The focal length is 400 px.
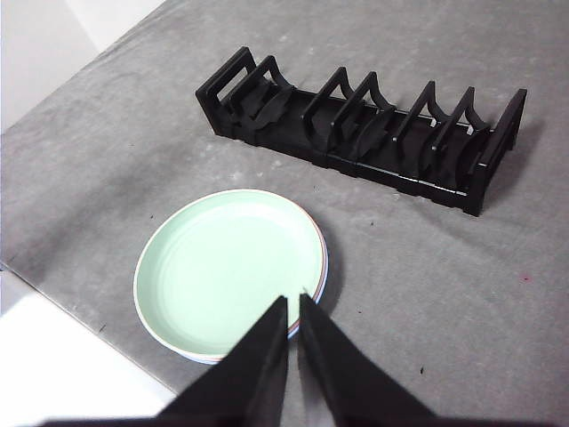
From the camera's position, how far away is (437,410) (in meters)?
0.331

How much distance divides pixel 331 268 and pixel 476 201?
0.167 m

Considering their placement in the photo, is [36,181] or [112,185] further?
[36,181]

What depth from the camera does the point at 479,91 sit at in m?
0.548

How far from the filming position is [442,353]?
357 millimetres

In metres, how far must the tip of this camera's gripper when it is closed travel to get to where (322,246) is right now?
0.303

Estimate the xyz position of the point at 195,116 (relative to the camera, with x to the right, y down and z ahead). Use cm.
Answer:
(-16.3, -16.2, 67.8)

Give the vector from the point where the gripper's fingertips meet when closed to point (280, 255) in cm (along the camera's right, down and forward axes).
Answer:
(-1.4, 2.0, 32.9)

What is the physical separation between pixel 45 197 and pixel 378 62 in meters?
0.572

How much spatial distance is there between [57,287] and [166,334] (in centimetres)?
20.6

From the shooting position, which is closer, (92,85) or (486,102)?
(486,102)

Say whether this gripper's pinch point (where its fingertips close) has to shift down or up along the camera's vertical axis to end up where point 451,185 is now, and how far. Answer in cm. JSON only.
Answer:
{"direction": "up", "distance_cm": 5.8}

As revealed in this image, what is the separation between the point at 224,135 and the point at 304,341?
1.820 ft

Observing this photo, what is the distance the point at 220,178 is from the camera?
0.569 m

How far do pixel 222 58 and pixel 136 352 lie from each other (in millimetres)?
564

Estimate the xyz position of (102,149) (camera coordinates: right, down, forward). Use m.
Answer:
(-0.321, -0.106, 0.684)

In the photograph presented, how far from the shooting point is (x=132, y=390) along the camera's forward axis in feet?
1.336

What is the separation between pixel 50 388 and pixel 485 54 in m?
0.706

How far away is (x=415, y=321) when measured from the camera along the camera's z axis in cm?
38.0

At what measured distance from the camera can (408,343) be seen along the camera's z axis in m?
0.369

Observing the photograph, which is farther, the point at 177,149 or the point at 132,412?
the point at 177,149

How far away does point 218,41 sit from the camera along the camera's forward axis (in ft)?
2.699

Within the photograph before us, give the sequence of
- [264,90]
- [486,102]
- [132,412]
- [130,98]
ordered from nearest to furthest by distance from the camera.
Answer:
[132,412]
[486,102]
[264,90]
[130,98]

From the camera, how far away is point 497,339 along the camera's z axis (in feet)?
1.157

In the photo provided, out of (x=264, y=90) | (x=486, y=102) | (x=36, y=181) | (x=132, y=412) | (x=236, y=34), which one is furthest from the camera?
(x=236, y=34)

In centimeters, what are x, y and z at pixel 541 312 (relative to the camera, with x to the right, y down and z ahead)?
(22.2, 8.9, 35.7)

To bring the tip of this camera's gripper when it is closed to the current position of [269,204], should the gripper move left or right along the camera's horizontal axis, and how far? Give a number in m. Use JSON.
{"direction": "left", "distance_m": 0.027}
